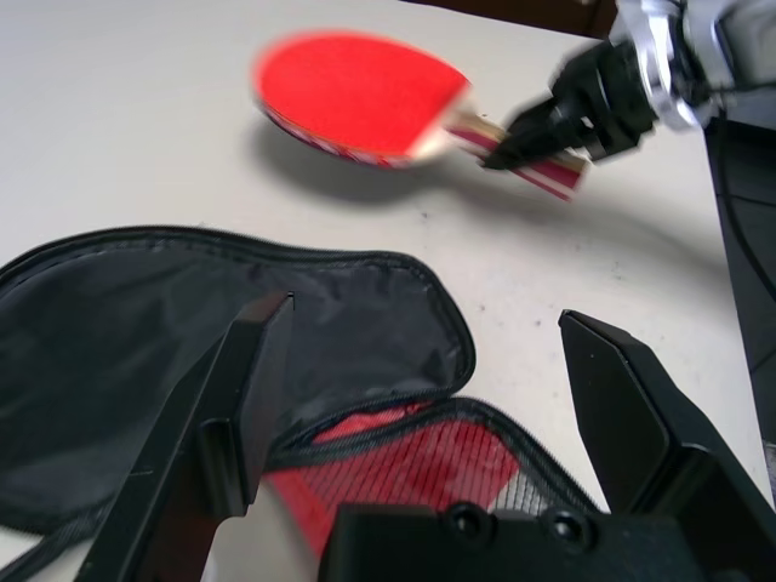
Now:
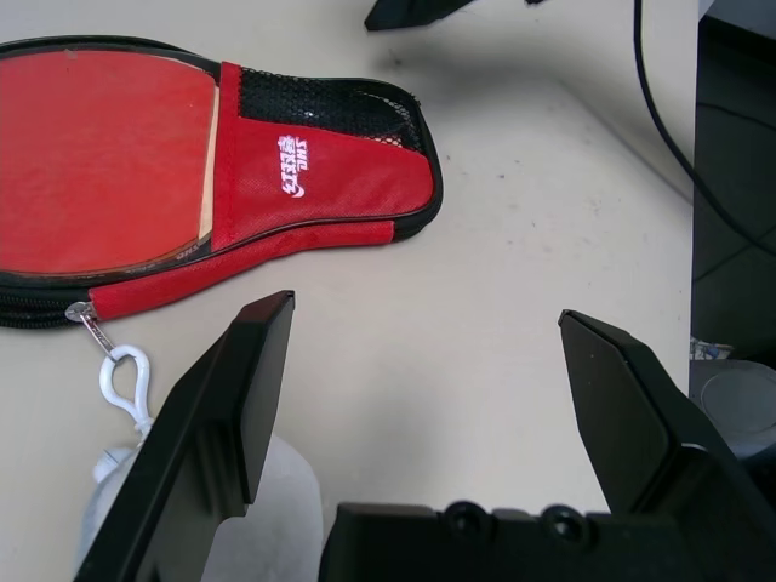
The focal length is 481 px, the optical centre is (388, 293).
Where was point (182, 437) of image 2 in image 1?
on the gripper
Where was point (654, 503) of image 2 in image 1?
on the gripper
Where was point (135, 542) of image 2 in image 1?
on the gripper
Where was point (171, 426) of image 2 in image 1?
on the gripper
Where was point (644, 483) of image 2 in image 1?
on the gripper
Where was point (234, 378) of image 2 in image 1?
on the gripper
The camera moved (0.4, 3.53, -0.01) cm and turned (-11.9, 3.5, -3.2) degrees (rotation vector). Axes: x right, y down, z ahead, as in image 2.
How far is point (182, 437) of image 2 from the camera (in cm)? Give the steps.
Same point in image 1: it moves with the camera, so can't triangulate
Estimated depth ≈ 7.4 cm
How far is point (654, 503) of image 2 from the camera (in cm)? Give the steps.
Same point in image 1: it moves with the camera, so can't triangulate
Estimated depth ≈ 8.4 cm
